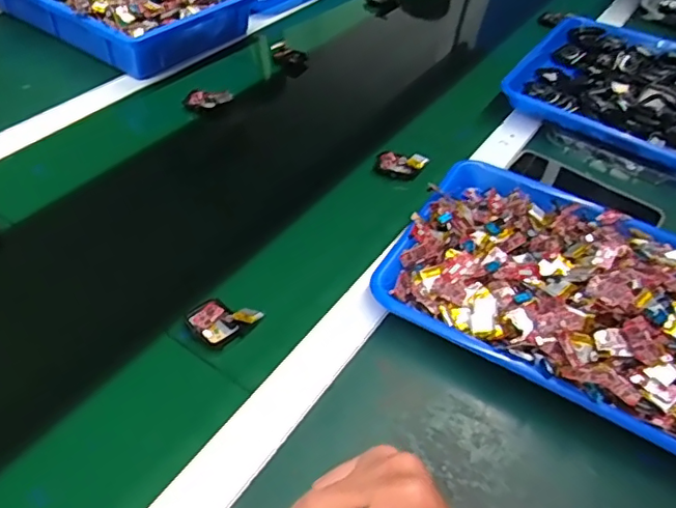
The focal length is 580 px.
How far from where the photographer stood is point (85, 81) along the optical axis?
2.417ft

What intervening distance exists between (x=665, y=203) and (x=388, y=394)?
18.00 inches

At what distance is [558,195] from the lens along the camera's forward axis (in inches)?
24.11

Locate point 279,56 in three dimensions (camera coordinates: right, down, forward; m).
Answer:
(-0.087, -0.288, 0.841)

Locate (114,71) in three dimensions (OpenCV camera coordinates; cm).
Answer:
(-30.0, -24.6, 75.4)

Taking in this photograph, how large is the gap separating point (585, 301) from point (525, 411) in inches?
3.82

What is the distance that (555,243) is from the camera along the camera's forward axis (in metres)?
0.571

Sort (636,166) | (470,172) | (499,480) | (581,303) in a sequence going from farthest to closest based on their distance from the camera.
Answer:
1. (636,166)
2. (470,172)
3. (581,303)
4. (499,480)

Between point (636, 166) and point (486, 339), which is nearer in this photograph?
point (486, 339)

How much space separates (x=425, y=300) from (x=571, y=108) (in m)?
0.383

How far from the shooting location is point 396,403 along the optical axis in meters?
0.466

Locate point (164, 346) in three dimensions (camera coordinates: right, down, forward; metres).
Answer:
(-0.143, 0.076, 0.468)

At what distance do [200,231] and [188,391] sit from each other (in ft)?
3.627

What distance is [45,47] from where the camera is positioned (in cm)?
80.2

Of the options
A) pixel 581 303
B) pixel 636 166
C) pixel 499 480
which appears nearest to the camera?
pixel 499 480

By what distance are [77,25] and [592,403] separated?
72.8 centimetres

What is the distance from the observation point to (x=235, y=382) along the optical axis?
452mm

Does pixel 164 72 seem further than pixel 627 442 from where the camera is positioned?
Yes

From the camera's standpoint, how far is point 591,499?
1.420ft

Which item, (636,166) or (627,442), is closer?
(627,442)

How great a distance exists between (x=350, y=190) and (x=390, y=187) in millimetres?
50

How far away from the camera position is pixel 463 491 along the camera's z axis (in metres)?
0.419

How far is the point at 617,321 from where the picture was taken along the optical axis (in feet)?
1.547
